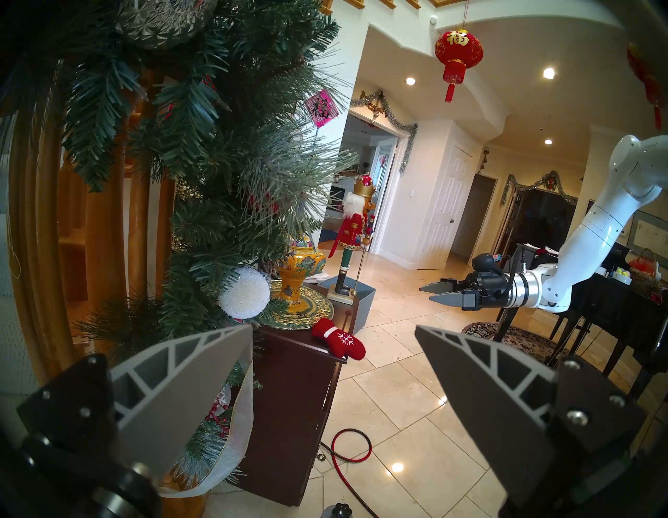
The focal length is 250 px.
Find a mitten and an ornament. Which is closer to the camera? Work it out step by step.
Mitten: pixel (342, 344), depth ≈ 52.2 cm
Ornament: pixel (244, 299), depth ≈ 31.6 cm
Comparison: 31.6 < 52.2
Answer: ornament
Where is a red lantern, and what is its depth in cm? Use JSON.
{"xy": [458, 49], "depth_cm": 167.7}
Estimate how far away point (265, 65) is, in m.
0.201
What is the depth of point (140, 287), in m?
0.283
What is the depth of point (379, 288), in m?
2.902
